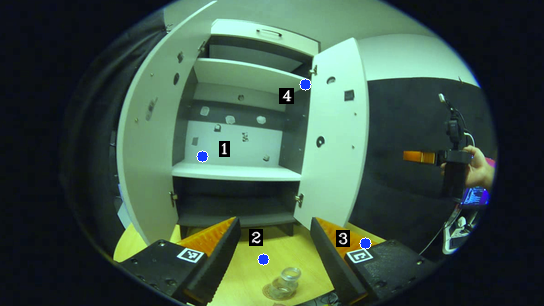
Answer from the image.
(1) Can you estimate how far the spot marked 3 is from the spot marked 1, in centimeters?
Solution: around 71.1 cm
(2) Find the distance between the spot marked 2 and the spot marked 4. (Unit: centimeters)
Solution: around 80.6 cm
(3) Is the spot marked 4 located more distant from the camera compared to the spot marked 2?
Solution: yes
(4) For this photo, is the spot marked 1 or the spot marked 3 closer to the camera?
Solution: the spot marked 3
